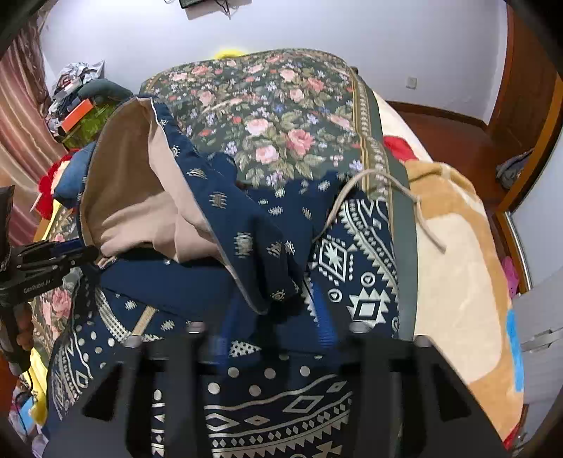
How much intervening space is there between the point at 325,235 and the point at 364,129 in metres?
0.31

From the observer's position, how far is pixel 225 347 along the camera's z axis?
2.87 inches

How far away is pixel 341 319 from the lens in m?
0.08

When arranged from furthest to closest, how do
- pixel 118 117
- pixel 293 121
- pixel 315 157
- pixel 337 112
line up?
pixel 337 112 > pixel 293 121 > pixel 315 157 > pixel 118 117

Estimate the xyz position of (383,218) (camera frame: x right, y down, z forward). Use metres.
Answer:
(0.107, -0.014, 0.196)

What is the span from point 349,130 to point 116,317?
1.334ft

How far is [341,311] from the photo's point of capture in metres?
0.09

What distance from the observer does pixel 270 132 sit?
30.2cm

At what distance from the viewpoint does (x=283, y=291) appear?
14.4 centimetres

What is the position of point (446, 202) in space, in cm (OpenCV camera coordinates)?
(20.6, -3.7, 20.1)

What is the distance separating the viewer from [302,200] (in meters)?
0.19

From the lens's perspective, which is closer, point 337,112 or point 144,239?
point 144,239

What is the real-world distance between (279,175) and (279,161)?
0.085ft

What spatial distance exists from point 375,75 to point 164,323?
1.66m

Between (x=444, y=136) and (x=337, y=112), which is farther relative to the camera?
(x=444, y=136)

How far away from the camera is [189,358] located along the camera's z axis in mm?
60

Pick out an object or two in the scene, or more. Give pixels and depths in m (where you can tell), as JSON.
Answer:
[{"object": "tan blanket", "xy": [457, 282], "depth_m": 0.153}, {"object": "beige drawstring", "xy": [418, 207], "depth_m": 0.205}, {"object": "curtain", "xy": [21, 134]}, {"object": "floral bedspread", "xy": [274, 116], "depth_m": 0.330}]

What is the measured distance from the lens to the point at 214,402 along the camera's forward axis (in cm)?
10.3
